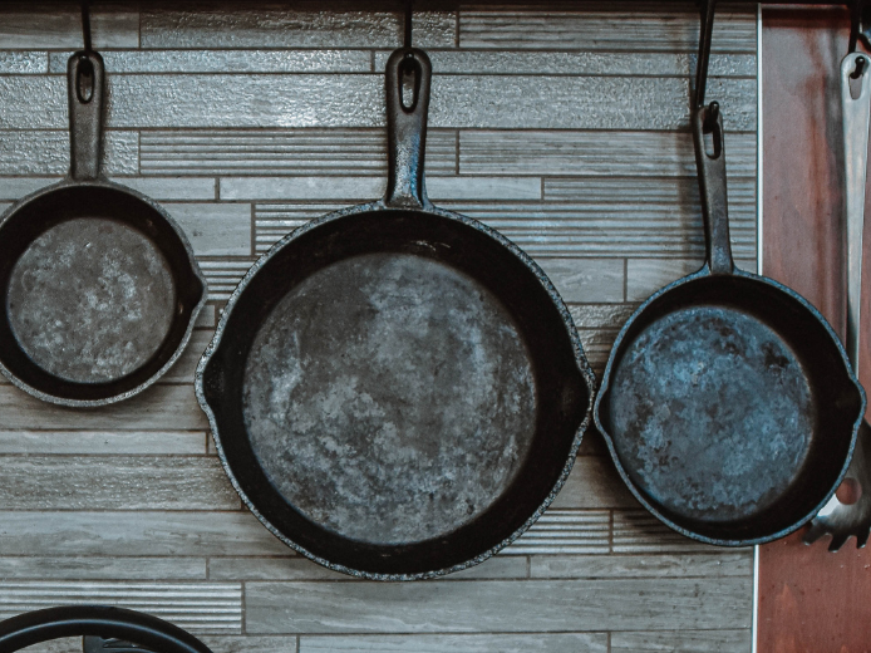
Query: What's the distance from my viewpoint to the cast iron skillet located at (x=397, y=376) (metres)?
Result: around 1.12 metres
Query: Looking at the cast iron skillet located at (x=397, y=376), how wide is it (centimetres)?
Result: around 28 centimetres
